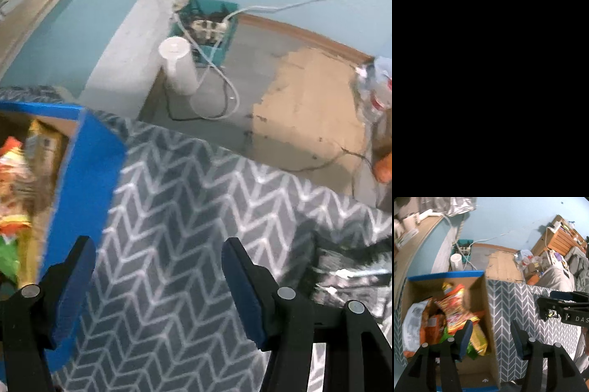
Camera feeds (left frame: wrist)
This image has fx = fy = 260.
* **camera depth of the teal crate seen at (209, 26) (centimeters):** 100.2
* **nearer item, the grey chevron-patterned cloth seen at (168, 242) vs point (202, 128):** grey chevron-patterned cloth seen at (168, 242)
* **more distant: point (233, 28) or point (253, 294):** point (233, 28)
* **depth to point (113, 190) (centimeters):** 28.5
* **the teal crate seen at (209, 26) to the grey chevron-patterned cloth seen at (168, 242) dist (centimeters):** 111.1
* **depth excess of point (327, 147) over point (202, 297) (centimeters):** 69.2
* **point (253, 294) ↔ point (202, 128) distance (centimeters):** 98.9
